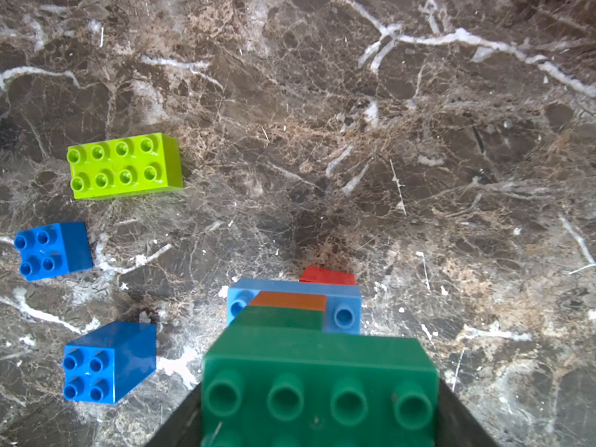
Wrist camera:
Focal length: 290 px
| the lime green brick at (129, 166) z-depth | 18.4 centimetres |
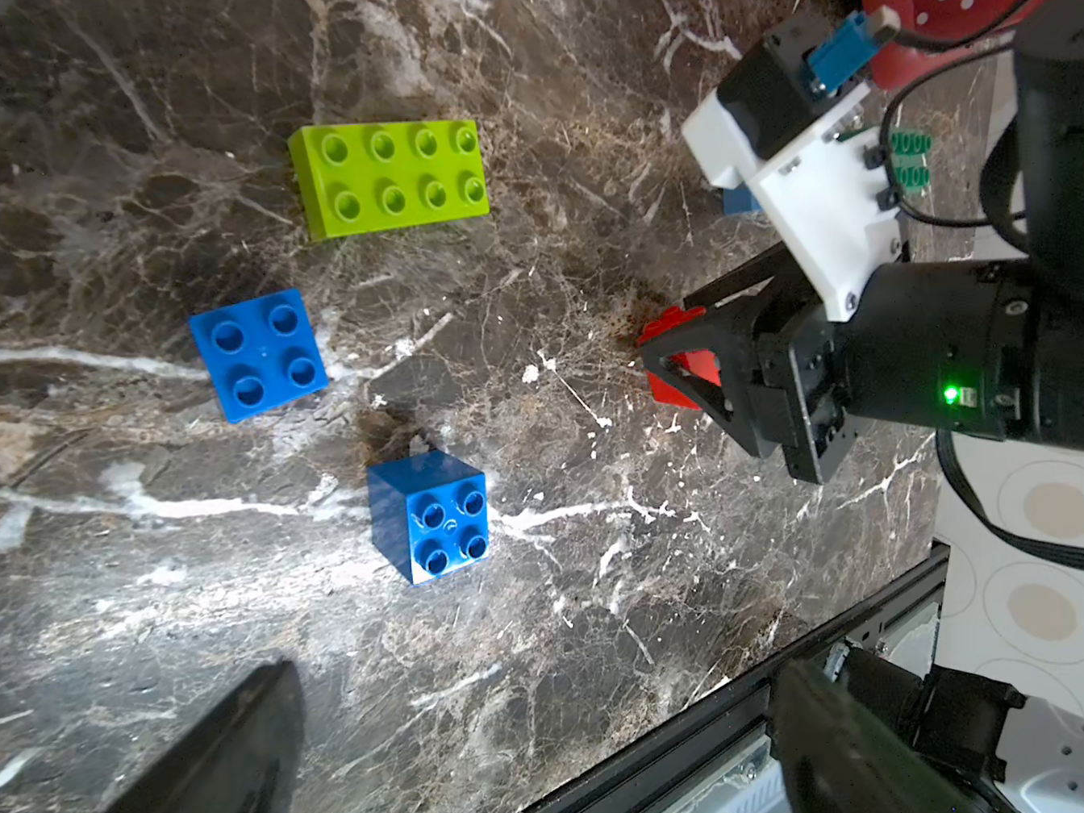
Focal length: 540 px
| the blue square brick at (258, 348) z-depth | 16.7 centimetres |
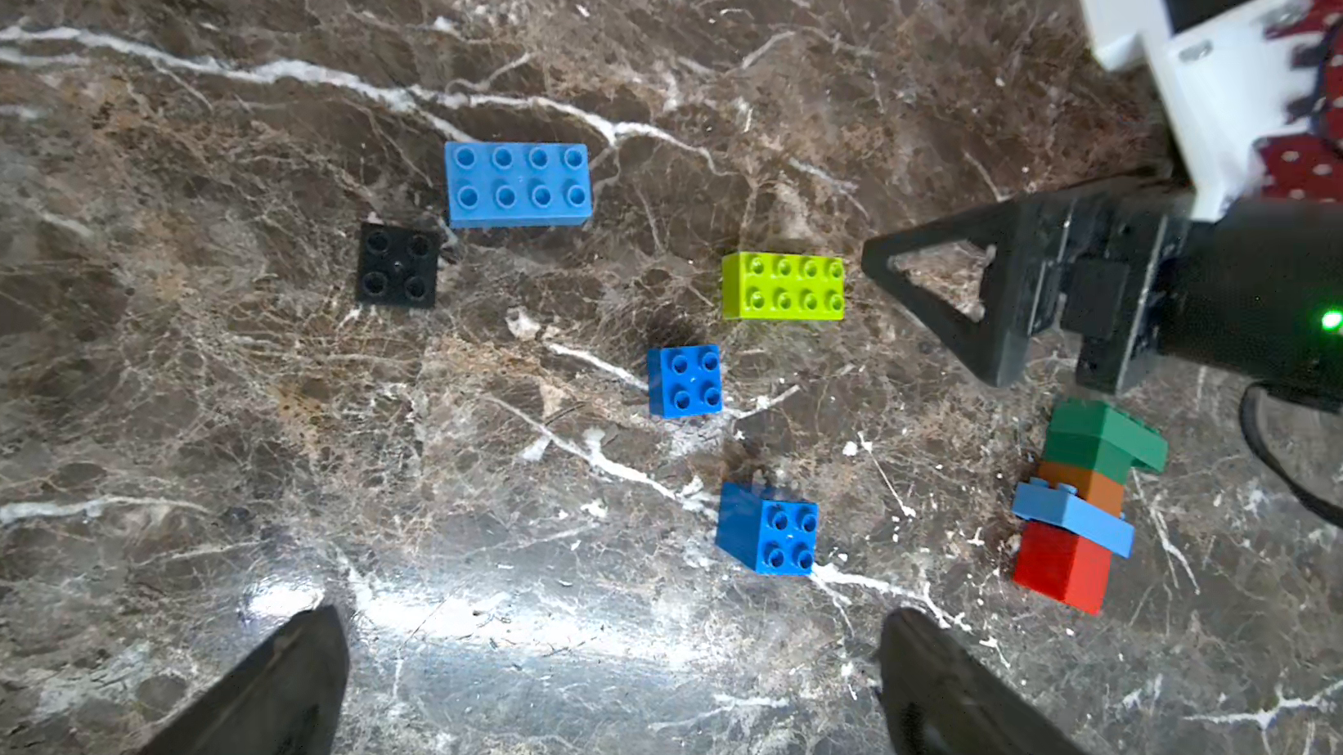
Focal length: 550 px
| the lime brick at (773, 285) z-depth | 28.4 centimetres |
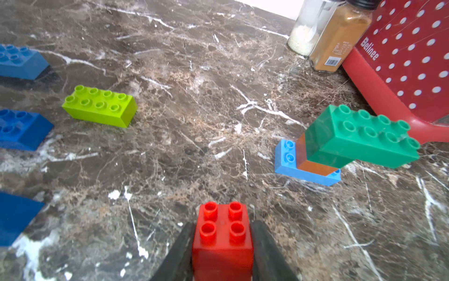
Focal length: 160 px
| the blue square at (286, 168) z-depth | 16.7 centimetres |
